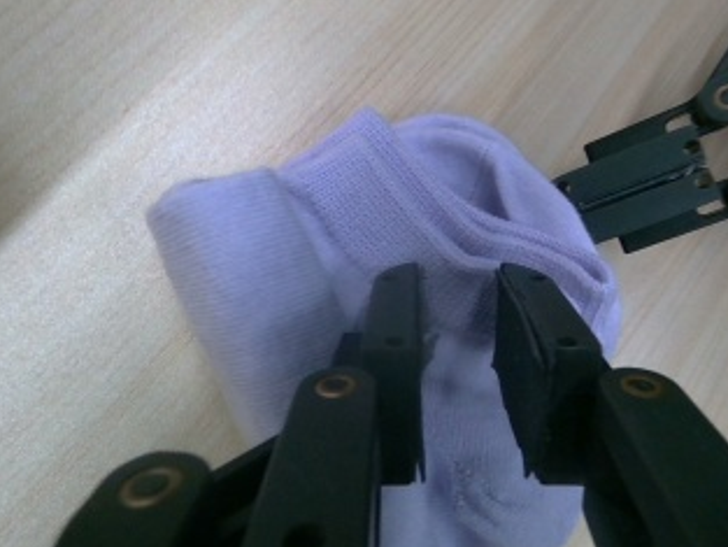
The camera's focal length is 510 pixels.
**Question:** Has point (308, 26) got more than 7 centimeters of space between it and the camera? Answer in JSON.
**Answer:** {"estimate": true}

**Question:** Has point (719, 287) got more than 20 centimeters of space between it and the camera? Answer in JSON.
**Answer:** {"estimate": false}

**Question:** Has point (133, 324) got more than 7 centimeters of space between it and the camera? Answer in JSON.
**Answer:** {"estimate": true}

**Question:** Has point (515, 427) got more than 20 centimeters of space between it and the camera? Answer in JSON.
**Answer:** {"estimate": false}

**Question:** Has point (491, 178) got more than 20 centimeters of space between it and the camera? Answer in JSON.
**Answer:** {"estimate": false}

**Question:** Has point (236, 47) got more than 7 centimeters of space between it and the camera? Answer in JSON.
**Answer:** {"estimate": true}

